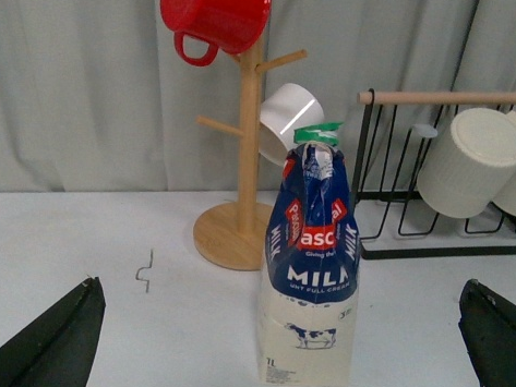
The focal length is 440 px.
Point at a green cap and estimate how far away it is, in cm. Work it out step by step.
Location: (325, 132)
Opposite edges: (295, 134), (337, 134)
Size in pixels = 337 - 295 = 42 px
Actual size ~ 2.8 cm
Depth = focal length * actual size / size in pixels = 440 * 2.8 / 42 = 29.3 cm
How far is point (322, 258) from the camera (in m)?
0.274
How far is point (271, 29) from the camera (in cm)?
46.9
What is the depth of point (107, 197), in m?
0.607
